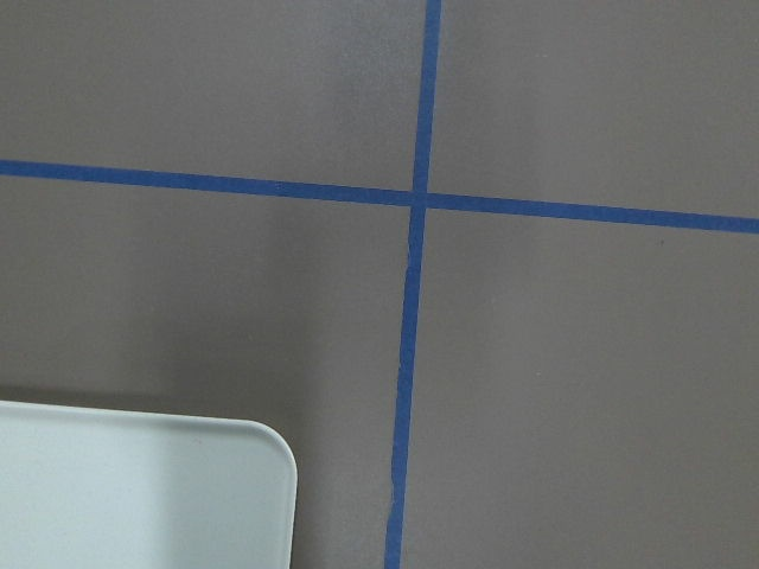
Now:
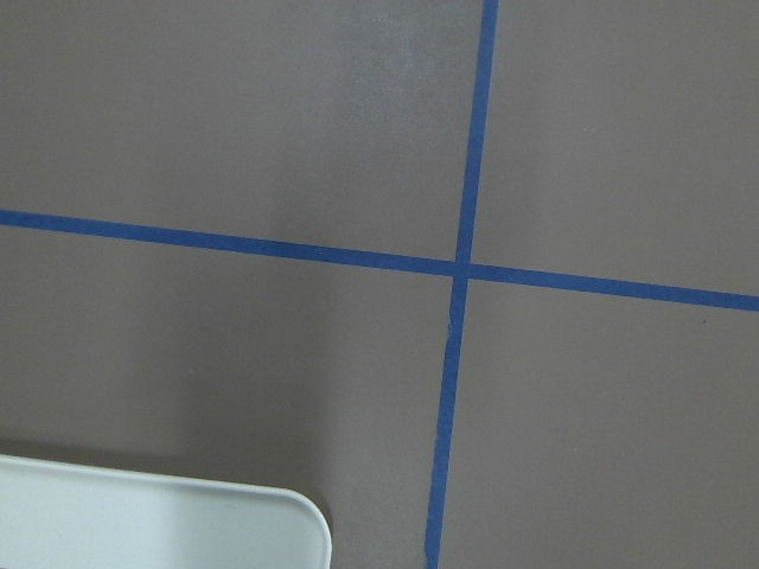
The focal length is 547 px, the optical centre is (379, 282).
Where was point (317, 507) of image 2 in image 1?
[282, 438]
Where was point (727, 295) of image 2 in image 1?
[684, 215]
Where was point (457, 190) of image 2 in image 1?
[411, 121]
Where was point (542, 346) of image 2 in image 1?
[501, 272]
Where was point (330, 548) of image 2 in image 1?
[296, 478]
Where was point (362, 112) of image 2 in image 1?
[314, 46]
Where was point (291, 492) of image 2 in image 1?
[255, 423]
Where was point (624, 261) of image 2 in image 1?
[580, 185]
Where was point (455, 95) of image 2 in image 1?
[407, 26]
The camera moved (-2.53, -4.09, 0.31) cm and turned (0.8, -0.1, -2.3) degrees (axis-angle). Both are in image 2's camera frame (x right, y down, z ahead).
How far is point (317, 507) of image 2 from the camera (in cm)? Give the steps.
In image 1: (282, 438)
Lens distortion: small
Without the rotation = (282, 438) rotated by (-0.8, 0.1, 2.3) degrees = (276, 442)
Parallax in y = 442 − 507 = -65 px
Pixels from centre = 442 − 282 = 160 px
Depth = (focal length × move down − pixels from centre × move ahead) / parallax = (547 × (-4.09) − 160 × 0.31) / (-65) = (-2237.23 − 49.6) / (-65) = -2286.83 / (-65) = 35.2 cm
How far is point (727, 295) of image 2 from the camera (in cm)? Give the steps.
In image 1: (684, 215)
Lens distortion: small
Without the rotation = (684, 215) rotated by (-0.8, 0.1, 2.3) degrees = (687, 235)
Parallax in y = 235 − 295 = -60 px
Pixels from centre = 235 − 282 = -47 px
Depth = (focal length × move down − pixels from centre × move ahead) / parallax = (547 × (-4.09) − (-47) × 0.31) / (-60) = (-2237.23 − (-14.57)) / (-60) = -2222.66 / (-60) = 37.0 cm
